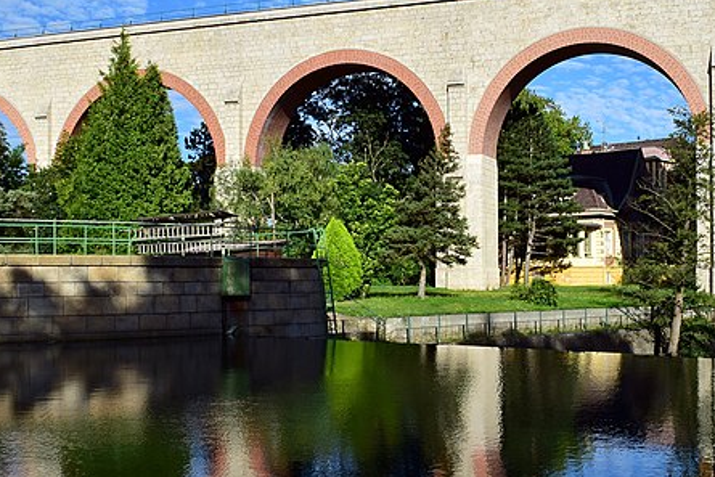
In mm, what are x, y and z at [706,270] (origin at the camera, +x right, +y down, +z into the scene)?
(10919, 1006, 34388)

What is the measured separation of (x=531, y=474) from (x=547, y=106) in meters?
62.5

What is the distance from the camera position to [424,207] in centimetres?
3789

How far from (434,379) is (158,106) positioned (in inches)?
994

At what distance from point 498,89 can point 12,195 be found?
16.5m

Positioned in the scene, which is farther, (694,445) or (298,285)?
(298,285)

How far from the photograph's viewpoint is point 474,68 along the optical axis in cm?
3809

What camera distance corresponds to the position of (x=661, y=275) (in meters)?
29.0

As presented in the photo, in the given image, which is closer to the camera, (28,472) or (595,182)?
(28,472)

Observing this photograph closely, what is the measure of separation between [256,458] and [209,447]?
2.14 feet

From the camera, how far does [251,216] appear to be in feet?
122

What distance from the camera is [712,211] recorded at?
30124 mm

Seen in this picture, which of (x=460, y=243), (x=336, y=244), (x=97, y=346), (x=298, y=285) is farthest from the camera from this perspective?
(x=460, y=243)

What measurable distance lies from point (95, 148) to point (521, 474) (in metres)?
30.5

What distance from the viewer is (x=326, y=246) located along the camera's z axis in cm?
3126

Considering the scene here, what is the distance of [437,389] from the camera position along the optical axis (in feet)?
42.9

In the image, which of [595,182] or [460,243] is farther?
[595,182]

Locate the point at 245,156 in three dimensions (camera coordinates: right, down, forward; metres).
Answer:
(-4.11, -2.99, 40.54)

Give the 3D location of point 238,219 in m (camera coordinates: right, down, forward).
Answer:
(-3.92, -0.63, 36.56)

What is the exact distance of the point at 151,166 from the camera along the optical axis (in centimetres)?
3633

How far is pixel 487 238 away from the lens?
39146 millimetres

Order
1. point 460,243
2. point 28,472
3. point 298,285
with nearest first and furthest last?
point 28,472
point 298,285
point 460,243

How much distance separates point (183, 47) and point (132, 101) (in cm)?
647
